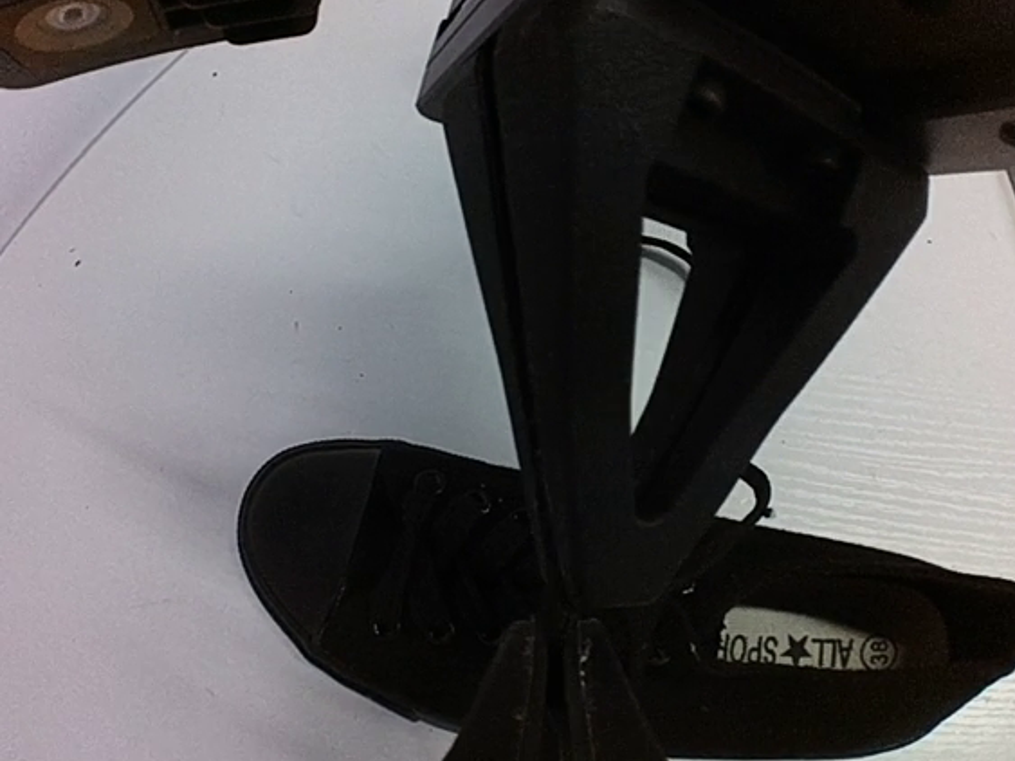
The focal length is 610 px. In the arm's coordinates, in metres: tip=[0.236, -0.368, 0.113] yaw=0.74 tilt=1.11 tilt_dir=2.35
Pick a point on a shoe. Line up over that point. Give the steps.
Shoe: pixel (795, 646)
Going straight down, the gripper lands at: (563, 638)
Error right in the image ≈ 0.067 m
Error up in the image ≈ 0.007 m
Image right, in the arm's axes = (cos(yaw), sin(yaw)) = (cos(0.74), sin(0.74)) = (0.738, 0.674)
Image up, in the arm's axes = (-sin(yaw), cos(yaw)) = (-0.674, 0.738)
Move = error right × image right + error up × image up = 0.067 × (0.738, 0.674) + 0.007 × (-0.674, 0.738) = (0.045, 0.050) m
New position = tip + move = (0.236, -0.368) + (0.045, 0.050) = (0.281, -0.318) m
Distance to move = √(0.045² + 0.050²) = 0.067 m
Lined up before the move (within 0.02 m)? 0.067 ≥ 0.02, so no
